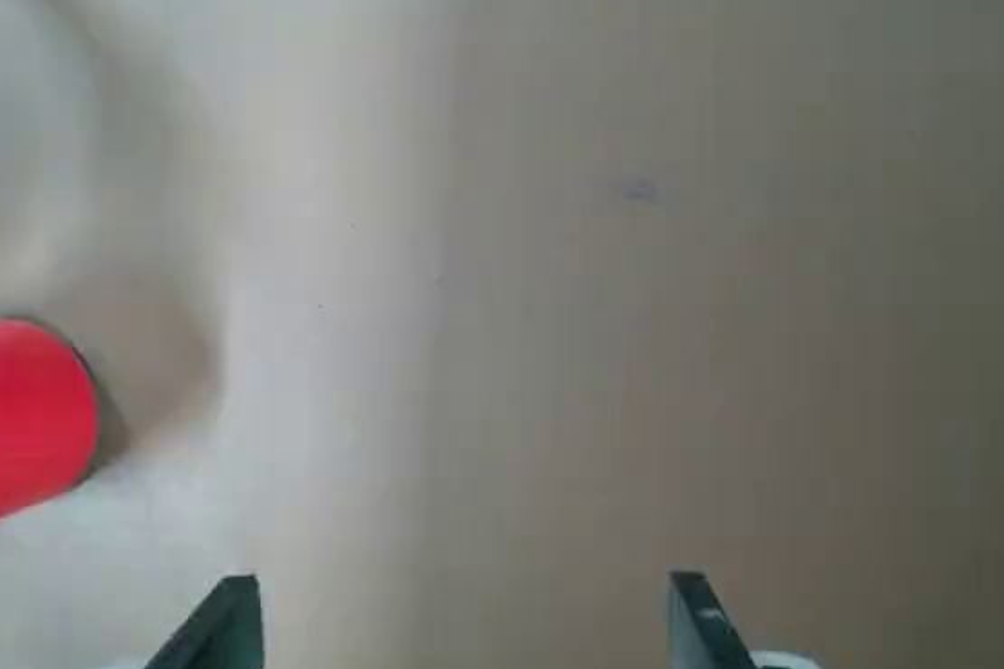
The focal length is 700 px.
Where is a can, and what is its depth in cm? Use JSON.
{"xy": [0, 424], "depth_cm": 55.8}
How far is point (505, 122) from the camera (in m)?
0.64
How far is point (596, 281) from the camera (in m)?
0.65
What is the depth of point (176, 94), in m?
0.66
